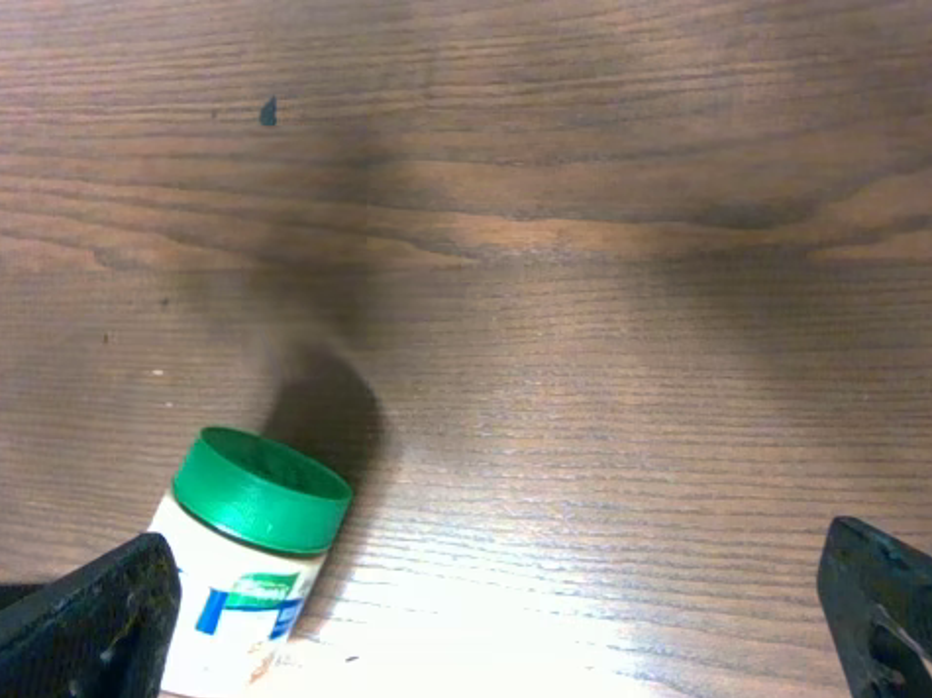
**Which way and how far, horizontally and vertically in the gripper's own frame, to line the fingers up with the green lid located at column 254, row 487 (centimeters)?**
8.3 centimeters left and 6.7 centimeters down

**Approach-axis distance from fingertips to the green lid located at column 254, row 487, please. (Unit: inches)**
about 4.4 inches

